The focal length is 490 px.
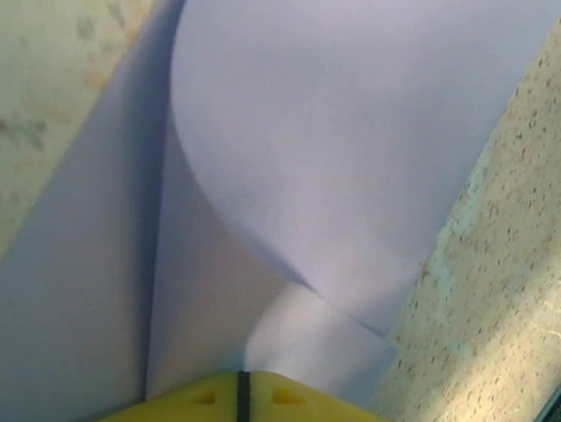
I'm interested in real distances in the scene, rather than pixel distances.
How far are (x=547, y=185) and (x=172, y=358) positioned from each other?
0.583 ft

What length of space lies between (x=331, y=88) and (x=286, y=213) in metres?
0.02

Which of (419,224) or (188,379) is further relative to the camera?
(419,224)

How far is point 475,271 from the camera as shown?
0.566ft

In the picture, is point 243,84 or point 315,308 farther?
point 315,308

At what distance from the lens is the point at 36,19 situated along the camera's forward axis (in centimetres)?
5.0

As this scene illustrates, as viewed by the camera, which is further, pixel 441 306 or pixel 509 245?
pixel 509 245

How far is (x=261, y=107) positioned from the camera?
3.14 inches

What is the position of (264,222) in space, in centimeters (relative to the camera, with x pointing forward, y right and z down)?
(8.9, -0.3, 0.2)

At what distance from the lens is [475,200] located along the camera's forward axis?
0.505 ft

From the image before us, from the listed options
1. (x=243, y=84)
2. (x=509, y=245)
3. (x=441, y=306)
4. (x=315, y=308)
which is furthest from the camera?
(x=509, y=245)

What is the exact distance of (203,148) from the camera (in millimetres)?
74

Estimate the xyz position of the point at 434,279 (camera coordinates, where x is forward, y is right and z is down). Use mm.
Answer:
(149, 45, 20)

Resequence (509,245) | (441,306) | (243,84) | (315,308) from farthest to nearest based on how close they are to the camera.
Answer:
1. (509,245)
2. (441,306)
3. (315,308)
4. (243,84)

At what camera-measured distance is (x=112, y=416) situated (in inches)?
2.71

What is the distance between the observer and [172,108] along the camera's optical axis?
67 millimetres

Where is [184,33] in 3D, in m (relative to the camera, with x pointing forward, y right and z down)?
(0.064, -0.013, -0.023)

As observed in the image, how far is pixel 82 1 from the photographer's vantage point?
5.3cm

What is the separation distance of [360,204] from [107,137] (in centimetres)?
6.3

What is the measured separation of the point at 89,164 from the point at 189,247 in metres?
0.02

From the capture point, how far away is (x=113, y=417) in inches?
2.69

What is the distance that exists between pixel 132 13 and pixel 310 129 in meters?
0.04

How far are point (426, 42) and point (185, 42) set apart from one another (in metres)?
0.06
